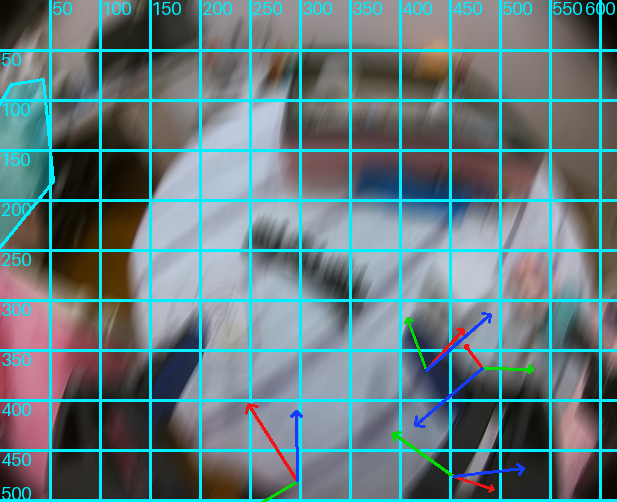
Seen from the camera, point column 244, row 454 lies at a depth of 4.0 inches.
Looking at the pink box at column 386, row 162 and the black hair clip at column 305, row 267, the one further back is the pink box.
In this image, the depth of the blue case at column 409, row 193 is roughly 6.8 inches.
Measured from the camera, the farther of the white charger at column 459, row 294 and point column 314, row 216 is point column 314, row 216.
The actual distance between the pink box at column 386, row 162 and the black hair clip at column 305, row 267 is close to 4.4 inches.
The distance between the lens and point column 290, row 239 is 6.7 inches.
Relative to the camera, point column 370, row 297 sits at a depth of 5.7 inches.
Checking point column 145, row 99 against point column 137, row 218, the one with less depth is point column 145, row 99.
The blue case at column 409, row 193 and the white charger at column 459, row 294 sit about 3.5 inches from each other.
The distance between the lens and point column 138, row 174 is 55.7 inches.
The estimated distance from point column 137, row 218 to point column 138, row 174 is 20.0 inches.
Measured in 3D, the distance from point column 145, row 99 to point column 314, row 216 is 41.5 inches.
